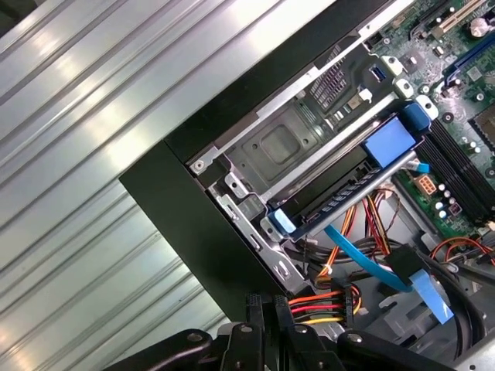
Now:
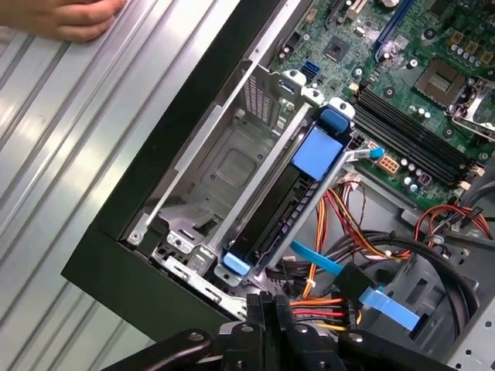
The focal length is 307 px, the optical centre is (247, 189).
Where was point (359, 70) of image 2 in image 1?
[426, 88]
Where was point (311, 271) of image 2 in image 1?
[330, 258]
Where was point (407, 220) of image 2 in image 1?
[426, 243]
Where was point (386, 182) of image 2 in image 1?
[416, 201]
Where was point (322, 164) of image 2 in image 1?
[391, 153]
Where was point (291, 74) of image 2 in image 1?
[390, 61]
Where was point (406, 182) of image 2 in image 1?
[437, 207]
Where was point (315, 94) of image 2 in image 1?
[406, 87]
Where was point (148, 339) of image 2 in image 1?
[144, 281]
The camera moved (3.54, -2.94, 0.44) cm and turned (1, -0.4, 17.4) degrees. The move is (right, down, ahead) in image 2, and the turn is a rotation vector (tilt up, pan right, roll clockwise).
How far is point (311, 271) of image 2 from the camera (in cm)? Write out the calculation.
Match in image 1: (330, 258)
Lens distortion: small
Without the rotation = (330, 258) rotated by (-1, 0.4, -17.4) degrees = (350, 235)
Disparity in x = 350 − 311 = 39 px
Pixels from centre = 350 − 247 = 103 px
Depth = (focal length × move right − pixels from centre × move ahead) / disparity = (307 × 3.54 − 103 × 0.44) / 39 = (1086.78 − 45.32) / 39 = 1041.46 / 39 = 26.7 cm
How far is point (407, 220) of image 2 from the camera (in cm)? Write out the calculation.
Match in image 1: (426, 243)
Lens distortion: small
Without the rotation = (426, 243) rotated by (-1, 0.4, -17.4) degrees = (438, 192)
Disparity in x = 438 − 407 = 31 px
Pixels from centre = 438 − 247 = 191 px
Depth = (focal length × move right − pixels from centre × move ahead) / disparity = (307 × 3.54 − 191 × 0.44) / 31 = (1086.78 − 84.04) / 31 = 1002.74 / 31 = 32.3 cm
